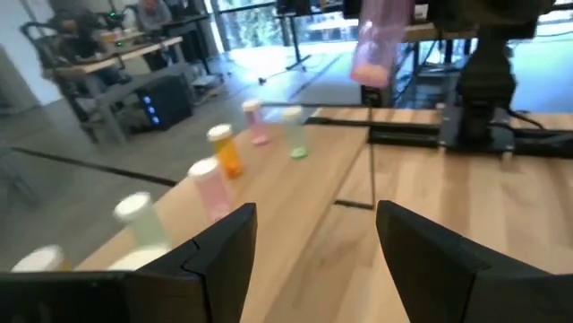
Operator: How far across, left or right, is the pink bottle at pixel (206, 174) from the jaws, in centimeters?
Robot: left by 8.6 centimeters
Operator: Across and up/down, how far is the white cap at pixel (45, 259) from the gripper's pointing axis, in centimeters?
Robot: left by 17.7 centimeters and down by 7.2 centimeters
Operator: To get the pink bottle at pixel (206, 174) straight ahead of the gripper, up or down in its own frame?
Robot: down
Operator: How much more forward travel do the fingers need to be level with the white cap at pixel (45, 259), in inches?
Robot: about 2.5 inches
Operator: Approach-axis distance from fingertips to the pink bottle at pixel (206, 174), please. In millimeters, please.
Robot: about 147 millimeters
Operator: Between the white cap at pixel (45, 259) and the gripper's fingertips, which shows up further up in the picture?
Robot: the gripper's fingertips
